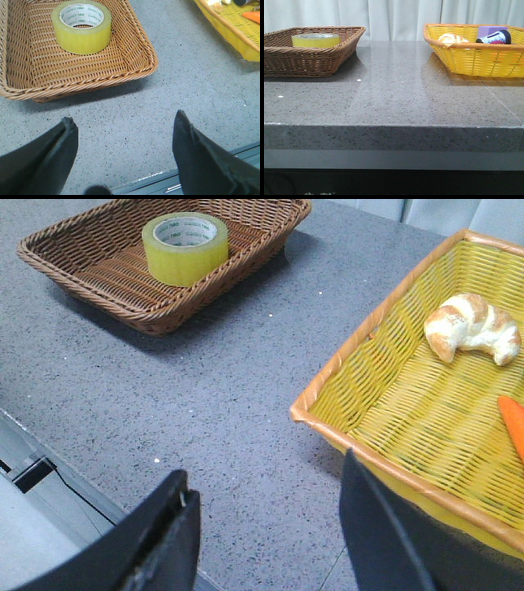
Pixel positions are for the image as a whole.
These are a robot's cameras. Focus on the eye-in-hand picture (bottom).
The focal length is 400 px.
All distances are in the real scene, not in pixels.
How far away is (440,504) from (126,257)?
1.675 feet

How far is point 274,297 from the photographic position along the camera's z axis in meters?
0.537

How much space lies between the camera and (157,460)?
368 millimetres

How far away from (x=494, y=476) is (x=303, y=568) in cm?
18.3

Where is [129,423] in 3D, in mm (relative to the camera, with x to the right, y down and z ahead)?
(-127, 38, 395)

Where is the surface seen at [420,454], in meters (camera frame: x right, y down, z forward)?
(0.143, 0.062, 0.362)

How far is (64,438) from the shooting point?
1.252 feet

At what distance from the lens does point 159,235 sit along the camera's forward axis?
0.531m

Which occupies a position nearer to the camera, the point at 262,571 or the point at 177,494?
the point at 177,494

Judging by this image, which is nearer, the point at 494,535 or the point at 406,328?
the point at 494,535

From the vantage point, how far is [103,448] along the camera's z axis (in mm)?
375

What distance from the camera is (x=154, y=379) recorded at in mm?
436

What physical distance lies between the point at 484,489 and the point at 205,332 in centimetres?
33.0

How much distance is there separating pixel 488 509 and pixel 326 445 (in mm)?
139

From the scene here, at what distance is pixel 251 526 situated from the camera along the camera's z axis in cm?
32.8

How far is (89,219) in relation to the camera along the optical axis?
0.550 m

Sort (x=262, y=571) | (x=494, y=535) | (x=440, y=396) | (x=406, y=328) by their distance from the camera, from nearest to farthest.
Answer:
(x=494, y=535)
(x=262, y=571)
(x=440, y=396)
(x=406, y=328)
